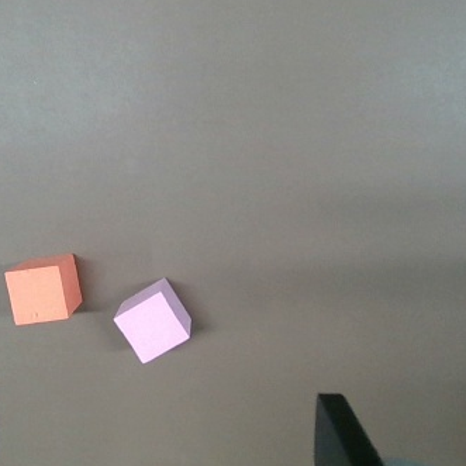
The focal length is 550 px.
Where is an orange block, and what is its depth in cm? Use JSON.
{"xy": [42, 286], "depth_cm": 58.1}
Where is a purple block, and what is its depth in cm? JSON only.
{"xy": [152, 318], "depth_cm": 57.9}
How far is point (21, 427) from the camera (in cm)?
67.1
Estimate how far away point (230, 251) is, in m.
0.629
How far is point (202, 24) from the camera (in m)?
0.592
